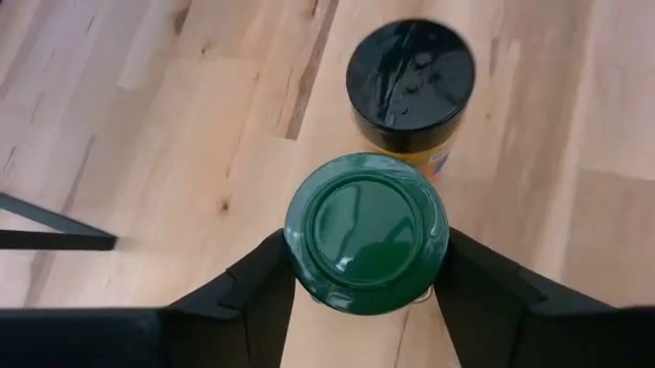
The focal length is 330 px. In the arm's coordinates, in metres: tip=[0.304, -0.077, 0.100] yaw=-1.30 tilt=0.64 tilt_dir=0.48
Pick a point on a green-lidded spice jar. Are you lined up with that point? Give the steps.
Green-lidded spice jar: at (365, 227)
Going straight down, the gripper lands at: (360, 245)
Error right in the image ≈ 0.003 m
Error up in the image ≈ 0.002 m
Image right, in the arm's axes = (cos(yaw), sin(yaw)) = (cos(-1.30), sin(-1.30)) = (0.267, -0.964)
Image up, in the arm's axes = (-sin(yaw), cos(yaw)) = (0.964, 0.267)
Move = error right · image right + error up · image up = 0.003 · (0.267, -0.964) + 0.002 · (0.964, 0.267) = (0.003, -0.002) m
Target = tip + move = (0.304, -0.077) + (0.003, -0.002) = (0.307, -0.079) m
Distance to move = √(0.003² + (-0.002)²) = 0.004 m
Lined up (within 0.02 m)? 0.004 < 0.02, so yes
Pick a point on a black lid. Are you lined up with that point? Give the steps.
Black lid: at (410, 76)
Going straight down, the gripper lands at: (360, 245)
Error right in the image ≈ 0.020 m
Error up in the image ≈ 0.056 m
Image right, in the arm's axes = (cos(yaw), sin(yaw)) = (cos(-1.30), sin(-1.30)) = (0.267, -0.964)
Image up, in the arm's axes = (-sin(yaw), cos(yaw)) = (0.964, 0.267)
Move = error right · image right + error up · image up = 0.020 · (0.267, -0.964) + 0.056 · (0.964, 0.267) = (0.059, -0.004) m
Target = tip + move = (0.304, -0.077) + (0.059, -0.004) = (0.363, -0.081) m
Distance to move = √(0.059² + (-0.004)²) = 0.059 m
Lined up (within 0.02 m)? 0.059 ≥ 0.02, so no
